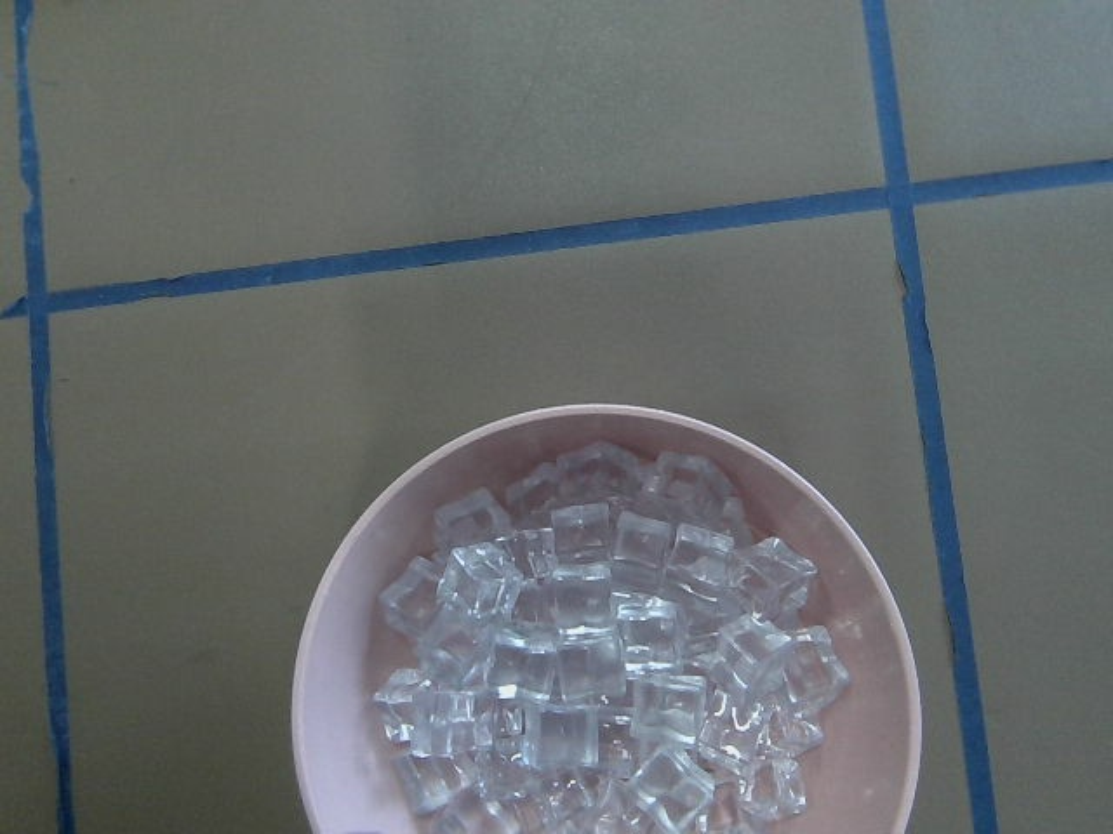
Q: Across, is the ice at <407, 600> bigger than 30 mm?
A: no
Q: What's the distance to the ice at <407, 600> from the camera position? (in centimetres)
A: 31.4 cm
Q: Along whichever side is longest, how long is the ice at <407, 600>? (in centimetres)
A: 2.8 cm
